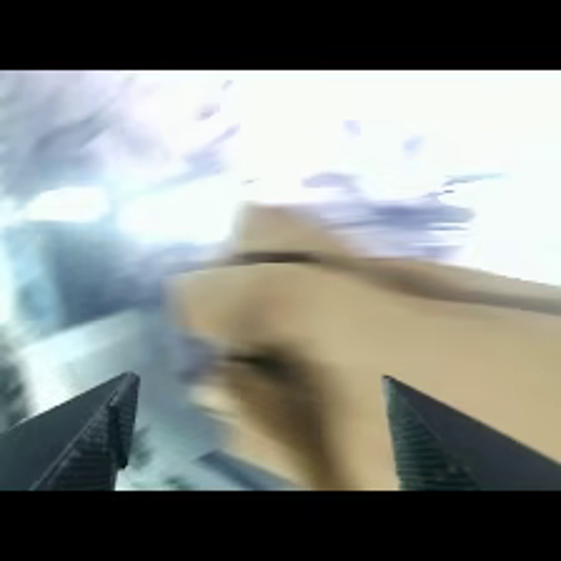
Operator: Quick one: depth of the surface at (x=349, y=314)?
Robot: 32.8 centimeters.
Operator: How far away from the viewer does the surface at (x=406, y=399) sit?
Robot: 14.6 centimeters.
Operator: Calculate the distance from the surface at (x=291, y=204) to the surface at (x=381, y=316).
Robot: 8.6 centimeters.
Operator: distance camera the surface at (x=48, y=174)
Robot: 63.1 centimeters.
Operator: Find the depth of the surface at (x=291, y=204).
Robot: 33.9 centimeters.
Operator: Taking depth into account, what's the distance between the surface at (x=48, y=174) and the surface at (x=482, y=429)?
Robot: 59.8 centimeters.
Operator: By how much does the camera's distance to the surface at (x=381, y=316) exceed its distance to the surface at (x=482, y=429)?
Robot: 18.3 centimeters.
